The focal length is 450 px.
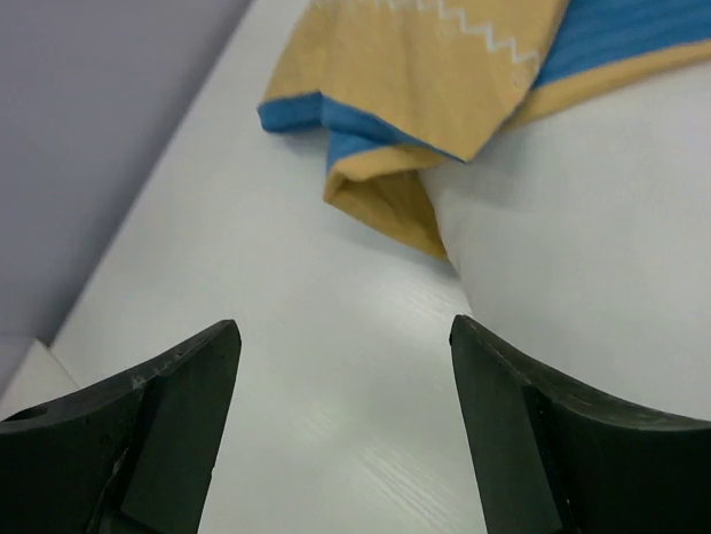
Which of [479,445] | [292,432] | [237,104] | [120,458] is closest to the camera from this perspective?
[120,458]

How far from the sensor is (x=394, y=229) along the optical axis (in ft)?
1.230

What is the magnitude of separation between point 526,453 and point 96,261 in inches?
29.89

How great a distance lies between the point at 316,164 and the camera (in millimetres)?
540

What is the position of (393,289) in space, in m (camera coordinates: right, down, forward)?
(0.037, 0.021, 0.442)

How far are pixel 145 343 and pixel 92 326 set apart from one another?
121mm

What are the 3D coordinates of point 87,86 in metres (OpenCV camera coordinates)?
(-0.356, -0.240, 0.598)

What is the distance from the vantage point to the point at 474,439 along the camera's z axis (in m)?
0.123

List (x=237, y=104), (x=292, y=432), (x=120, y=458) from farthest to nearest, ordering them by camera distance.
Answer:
(x=237, y=104) → (x=292, y=432) → (x=120, y=458)

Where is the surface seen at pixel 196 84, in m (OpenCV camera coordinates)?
(-0.249, -0.287, 0.706)

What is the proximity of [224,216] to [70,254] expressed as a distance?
0.277 metres

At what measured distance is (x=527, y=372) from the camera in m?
0.095

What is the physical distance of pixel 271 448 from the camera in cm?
44.4

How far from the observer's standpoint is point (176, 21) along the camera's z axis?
64.6 cm

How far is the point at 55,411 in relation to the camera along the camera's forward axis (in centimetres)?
7.4

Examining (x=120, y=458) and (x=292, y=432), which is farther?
(x=292, y=432)

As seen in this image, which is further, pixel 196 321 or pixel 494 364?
pixel 196 321

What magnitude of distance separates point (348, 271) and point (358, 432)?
6.24 inches

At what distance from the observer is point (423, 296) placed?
426 mm

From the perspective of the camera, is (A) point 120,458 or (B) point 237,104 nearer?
(A) point 120,458

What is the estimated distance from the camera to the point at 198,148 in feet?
2.140

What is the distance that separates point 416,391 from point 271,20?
0.583 meters

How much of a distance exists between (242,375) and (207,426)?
0.384 m
